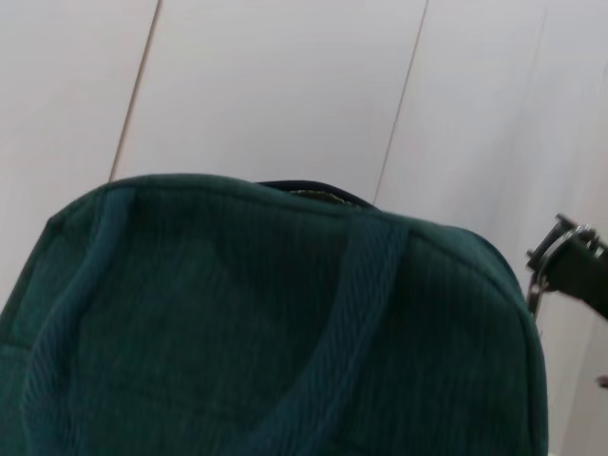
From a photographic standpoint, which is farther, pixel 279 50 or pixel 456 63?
pixel 456 63

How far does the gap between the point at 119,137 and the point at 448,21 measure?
525 mm

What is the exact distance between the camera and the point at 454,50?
0.836 m

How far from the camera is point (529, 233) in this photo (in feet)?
3.708

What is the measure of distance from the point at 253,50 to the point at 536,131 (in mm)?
691

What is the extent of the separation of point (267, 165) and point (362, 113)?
16.6 centimetres

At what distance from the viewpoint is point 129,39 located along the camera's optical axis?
0.490m

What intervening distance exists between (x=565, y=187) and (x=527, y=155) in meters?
0.215

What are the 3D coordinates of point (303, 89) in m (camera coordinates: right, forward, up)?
(0.006, 0.636, 0.155)

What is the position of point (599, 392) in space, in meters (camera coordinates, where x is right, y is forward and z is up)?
(0.764, 1.477, -0.410)

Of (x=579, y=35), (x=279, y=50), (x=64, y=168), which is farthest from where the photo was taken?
(x=579, y=35)

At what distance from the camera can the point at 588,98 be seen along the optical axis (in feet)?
4.016

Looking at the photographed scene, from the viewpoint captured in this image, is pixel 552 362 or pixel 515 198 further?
pixel 552 362

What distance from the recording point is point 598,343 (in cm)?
150.1

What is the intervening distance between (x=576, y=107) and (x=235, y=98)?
0.885 meters

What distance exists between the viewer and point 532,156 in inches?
42.42

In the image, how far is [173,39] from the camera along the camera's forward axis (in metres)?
0.515

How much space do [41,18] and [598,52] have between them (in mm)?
1161

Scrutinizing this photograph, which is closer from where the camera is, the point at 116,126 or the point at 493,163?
the point at 116,126

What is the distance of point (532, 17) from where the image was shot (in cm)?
98.8

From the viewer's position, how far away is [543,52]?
103.9cm

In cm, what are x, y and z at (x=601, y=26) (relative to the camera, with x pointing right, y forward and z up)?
(63.4, 121.7, 42.8)

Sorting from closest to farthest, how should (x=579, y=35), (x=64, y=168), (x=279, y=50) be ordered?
(x=64, y=168) → (x=279, y=50) → (x=579, y=35)
